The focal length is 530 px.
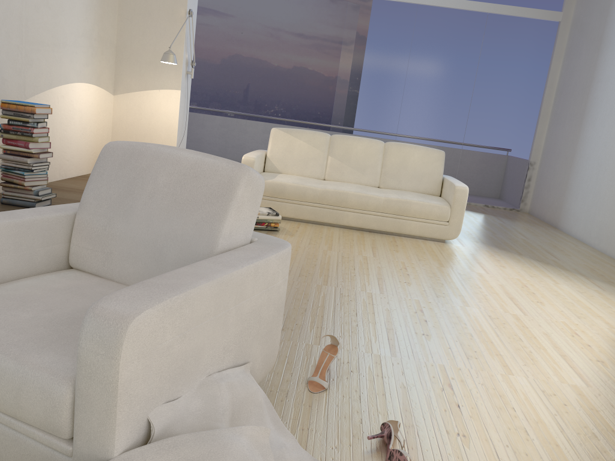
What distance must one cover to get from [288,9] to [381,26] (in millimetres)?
6122

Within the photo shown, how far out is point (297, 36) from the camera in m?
13.4

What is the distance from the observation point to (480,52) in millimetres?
7668

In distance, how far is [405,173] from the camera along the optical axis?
553 centimetres

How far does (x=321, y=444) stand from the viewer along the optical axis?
1.73 meters

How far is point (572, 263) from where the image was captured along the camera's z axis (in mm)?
4936

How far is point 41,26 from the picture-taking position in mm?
4151

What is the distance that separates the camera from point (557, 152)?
7286 mm

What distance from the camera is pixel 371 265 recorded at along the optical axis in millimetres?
3951

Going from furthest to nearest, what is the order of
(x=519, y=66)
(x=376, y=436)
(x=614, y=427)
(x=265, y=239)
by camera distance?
1. (x=519, y=66)
2. (x=614, y=427)
3. (x=265, y=239)
4. (x=376, y=436)

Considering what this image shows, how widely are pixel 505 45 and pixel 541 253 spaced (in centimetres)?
377

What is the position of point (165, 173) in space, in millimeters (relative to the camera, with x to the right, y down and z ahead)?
(-485, -196, 1817)

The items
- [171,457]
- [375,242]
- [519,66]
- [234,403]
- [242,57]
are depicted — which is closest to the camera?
[171,457]

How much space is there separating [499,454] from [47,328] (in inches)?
58.5

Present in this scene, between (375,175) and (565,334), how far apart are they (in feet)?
9.42

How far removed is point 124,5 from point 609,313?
5.14 m

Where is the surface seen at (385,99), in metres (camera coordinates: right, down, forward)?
(1.15, -1.94, 7.90)

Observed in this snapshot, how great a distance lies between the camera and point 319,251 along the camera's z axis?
416 cm

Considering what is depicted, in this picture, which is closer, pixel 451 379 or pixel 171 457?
pixel 171 457

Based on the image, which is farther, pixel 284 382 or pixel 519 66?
pixel 519 66

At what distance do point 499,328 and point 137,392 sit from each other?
7.62 feet

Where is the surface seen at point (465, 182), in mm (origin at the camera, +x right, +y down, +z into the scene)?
(2396, -732, 8065)

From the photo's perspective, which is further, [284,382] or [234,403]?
[284,382]
